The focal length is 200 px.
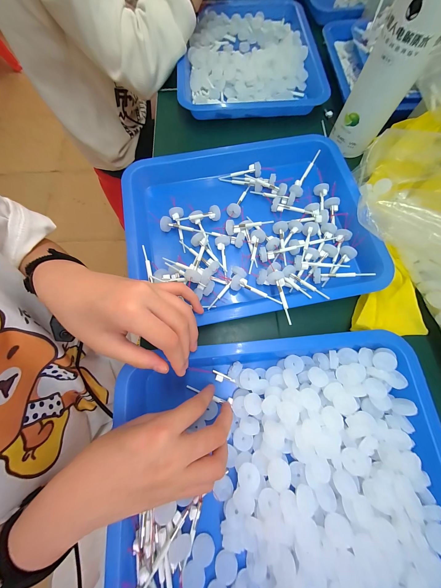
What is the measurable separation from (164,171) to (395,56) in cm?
31.2

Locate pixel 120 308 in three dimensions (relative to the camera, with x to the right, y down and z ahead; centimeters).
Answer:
(-7.7, 1.1, 15.4)

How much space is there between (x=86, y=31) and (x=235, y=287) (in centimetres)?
48.7

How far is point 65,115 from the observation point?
52.1 centimetres

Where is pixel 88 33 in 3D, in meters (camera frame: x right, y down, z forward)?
(-0.217, -0.428, 0.330)

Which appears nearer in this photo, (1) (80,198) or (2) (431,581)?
(2) (431,581)

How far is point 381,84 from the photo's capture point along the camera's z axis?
0.838 feet

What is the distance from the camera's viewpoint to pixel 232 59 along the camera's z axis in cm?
38.0

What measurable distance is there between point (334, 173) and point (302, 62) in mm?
271

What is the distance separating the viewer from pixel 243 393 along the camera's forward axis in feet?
0.745

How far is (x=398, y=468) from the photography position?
19.1 cm

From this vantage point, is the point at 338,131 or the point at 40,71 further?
the point at 40,71

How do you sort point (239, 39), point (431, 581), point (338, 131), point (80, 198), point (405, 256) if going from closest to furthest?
point (431, 581) < point (405, 256) < point (338, 131) < point (239, 39) < point (80, 198)

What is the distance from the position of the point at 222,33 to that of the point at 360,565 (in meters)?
0.851

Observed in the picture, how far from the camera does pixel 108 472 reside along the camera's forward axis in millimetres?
151

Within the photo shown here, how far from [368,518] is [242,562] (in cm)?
12.7

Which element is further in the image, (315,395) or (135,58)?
(135,58)

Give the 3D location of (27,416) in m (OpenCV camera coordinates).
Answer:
(-0.226, 0.144, 0.236)

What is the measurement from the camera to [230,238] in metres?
0.286

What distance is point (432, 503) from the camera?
19.0 cm

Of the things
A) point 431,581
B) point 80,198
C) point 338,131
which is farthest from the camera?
point 80,198

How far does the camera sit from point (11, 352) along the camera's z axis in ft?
0.704

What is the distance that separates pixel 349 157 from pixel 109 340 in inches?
17.86
